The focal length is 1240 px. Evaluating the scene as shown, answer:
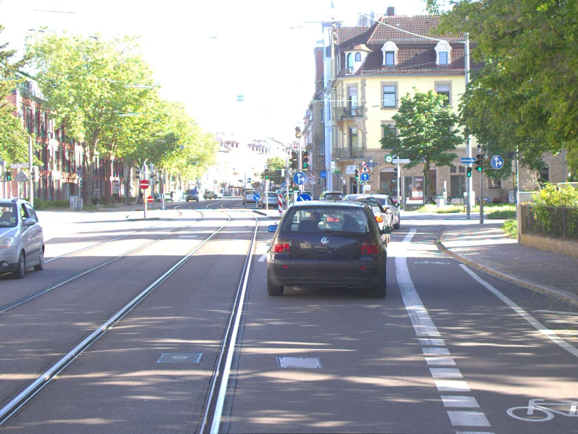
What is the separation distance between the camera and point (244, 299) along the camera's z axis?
57.2 feet

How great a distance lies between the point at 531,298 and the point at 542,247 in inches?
524

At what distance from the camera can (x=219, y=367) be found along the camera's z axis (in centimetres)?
1078

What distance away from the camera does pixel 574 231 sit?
28774mm

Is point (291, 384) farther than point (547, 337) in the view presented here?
No

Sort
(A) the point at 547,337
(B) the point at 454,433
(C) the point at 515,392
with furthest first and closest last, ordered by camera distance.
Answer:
(A) the point at 547,337
(C) the point at 515,392
(B) the point at 454,433

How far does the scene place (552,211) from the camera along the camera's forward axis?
101 feet

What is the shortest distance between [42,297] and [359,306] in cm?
490

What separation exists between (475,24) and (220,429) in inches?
565

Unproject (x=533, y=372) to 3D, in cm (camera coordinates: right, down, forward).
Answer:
(212, 134, 1074)

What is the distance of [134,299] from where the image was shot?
17.5m

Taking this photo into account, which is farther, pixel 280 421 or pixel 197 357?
pixel 197 357

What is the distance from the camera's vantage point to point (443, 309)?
1609cm

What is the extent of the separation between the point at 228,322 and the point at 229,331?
2.67 feet

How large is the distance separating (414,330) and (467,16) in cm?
922

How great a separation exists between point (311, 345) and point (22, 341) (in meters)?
2.99

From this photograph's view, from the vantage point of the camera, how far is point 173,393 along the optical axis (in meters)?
9.43

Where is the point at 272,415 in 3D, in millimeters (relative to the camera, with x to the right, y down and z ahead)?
(-110, 1355, 8538)

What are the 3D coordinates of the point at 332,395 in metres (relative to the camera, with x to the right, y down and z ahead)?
(0.33, 1.34, 9.33)

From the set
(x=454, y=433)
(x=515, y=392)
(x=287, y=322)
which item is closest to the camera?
(x=454, y=433)

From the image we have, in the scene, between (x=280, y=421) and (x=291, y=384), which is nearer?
(x=280, y=421)

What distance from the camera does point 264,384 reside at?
32.3 ft

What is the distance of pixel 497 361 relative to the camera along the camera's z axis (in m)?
11.3
